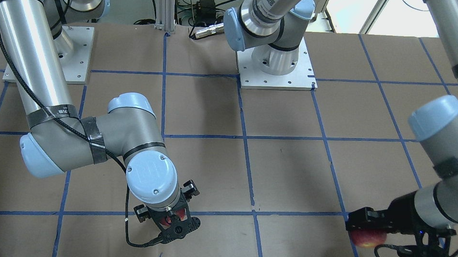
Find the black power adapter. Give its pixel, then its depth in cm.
(205, 11), 223.4 cm
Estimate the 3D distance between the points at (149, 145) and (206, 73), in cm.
63.1
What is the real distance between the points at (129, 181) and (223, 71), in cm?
71.2
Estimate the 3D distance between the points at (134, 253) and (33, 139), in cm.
39.4
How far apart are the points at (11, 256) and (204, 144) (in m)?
0.56
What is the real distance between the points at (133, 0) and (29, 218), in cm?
195.5
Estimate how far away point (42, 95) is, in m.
0.52
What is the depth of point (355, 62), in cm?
115.8
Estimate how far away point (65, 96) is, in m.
0.54
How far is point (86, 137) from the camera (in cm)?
53.0
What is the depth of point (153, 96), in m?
1.04
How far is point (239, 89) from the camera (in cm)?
107.5
